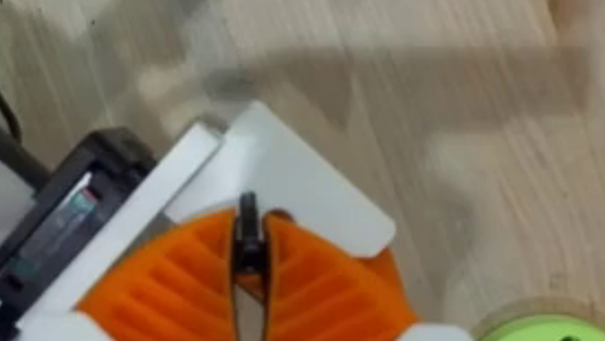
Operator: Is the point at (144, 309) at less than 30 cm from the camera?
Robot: Yes.
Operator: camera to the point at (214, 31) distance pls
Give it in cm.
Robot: The point at (214, 31) sits about 38.3 cm away.
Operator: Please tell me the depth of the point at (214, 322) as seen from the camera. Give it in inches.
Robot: 6.4 in, roughly.
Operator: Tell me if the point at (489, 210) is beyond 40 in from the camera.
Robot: No.
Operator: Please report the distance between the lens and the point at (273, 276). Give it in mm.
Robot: Estimated at 173 mm.
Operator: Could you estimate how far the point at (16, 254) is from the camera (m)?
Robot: Maybe 0.204 m.
